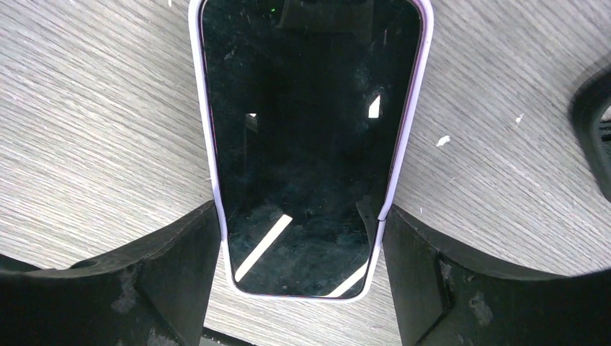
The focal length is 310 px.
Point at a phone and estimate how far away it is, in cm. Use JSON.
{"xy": [310, 64], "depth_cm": 10.4}
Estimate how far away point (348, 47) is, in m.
0.101
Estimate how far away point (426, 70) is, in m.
0.115
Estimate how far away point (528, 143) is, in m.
0.130
